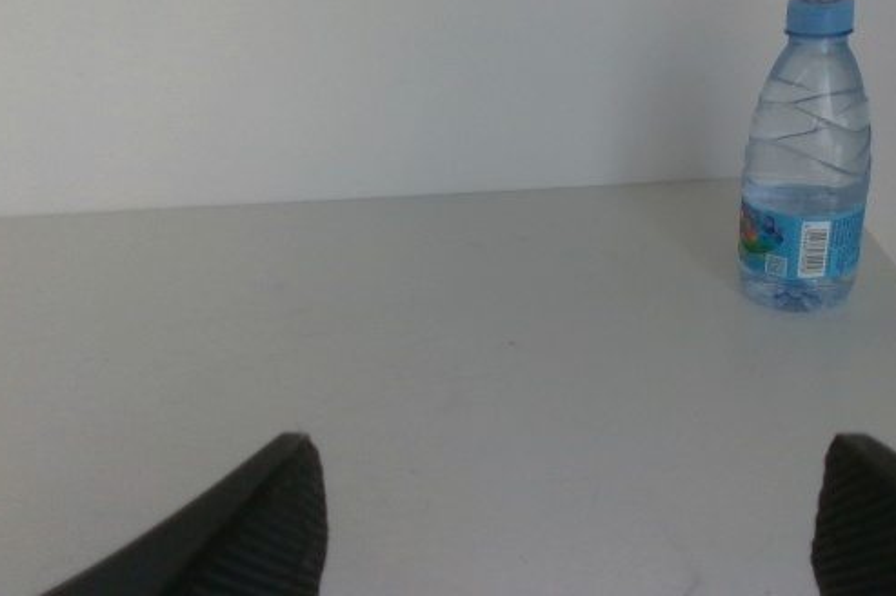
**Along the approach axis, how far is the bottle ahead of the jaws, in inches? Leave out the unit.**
12.4

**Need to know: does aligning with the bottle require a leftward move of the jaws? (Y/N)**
N.

